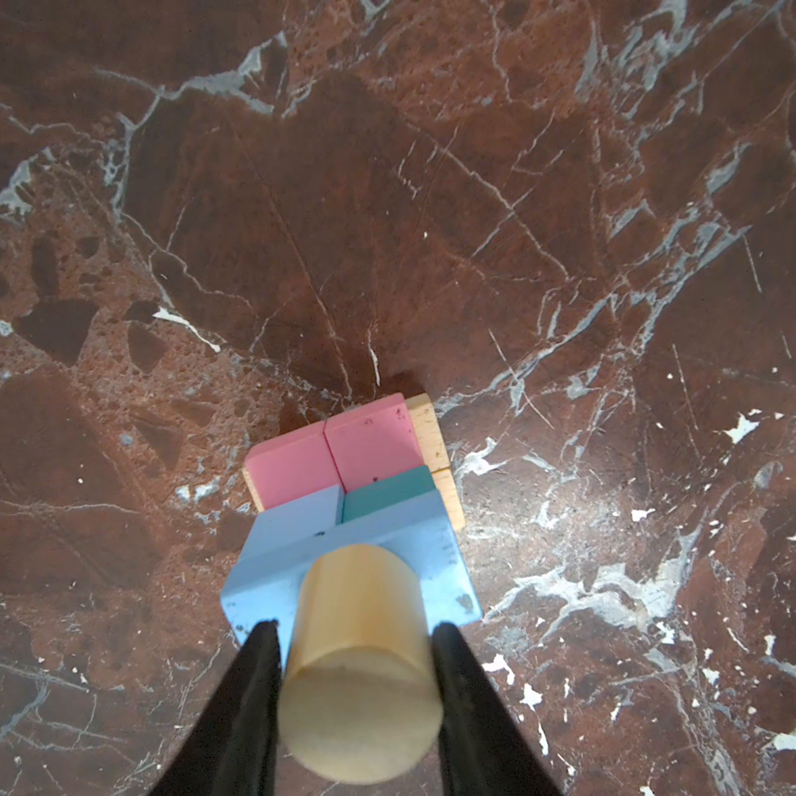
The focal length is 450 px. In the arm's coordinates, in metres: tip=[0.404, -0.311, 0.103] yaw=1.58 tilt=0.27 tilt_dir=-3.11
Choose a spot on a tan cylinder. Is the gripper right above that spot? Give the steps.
Tan cylinder: at (358, 711)
Where the gripper would land: (358, 655)
Gap right in the image ~ 0.000 m
Gap up in the image ~ 0.000 m
Image right, in the arm's axes = (cos(yaw), sin(yaw)) = (cos(1.58), sin(1.58)) = (-0.009, 1.000)
Image up, in the arm's axes = (-sin(yaw), cos(yaw)) = (-1.000, -0.009)
Move = gap right * image right + gap up * image up = 0.000 * (-0.009, 1.000) + 0.000 * (-1.000, -0.009) = (0.000, 0.000) m
Target = tip + move = (0.404, -0.311) + (0.000, 0.000) = (0.404, -0.311) m
Length of the move = sqrt(0.000**2 + 0.000**2) = 0.000 m
Lined up (within 0.02 m)? 0.000 < 0.02, so yes
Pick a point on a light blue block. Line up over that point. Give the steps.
Light blue block: at (411, 529)
Where the gripper would land: (358, 655)
Gap right in the image ~ 0.013 m
Gap up in the image ~ 0.018 m
Image right, in the arm's axes = (cos(yaw), sin(yaw)) = (cos(1.58), sin(1.58)) = (-0.009, 1.000)
Image up, in the arm's axes = (-sin(yaw), cos(yaw)) = (-1.000, -0.009)
Move = gap right * image right + gap up * image up = 0.013 * (-0.009, 1.000) + 0.018 * (-1.000, -0.009) = (-0.018, 0.013) m
Target = tip + move = (0.404, -0.311) + (-0.018, 0.013) = (0.386, -0.298) m
Length of the move = sqrt((-0.018)**2 + 0.013**2) = 0.022 m
Lined up before moving (within 0.02 m)? 0.022 >= 0.02, so no
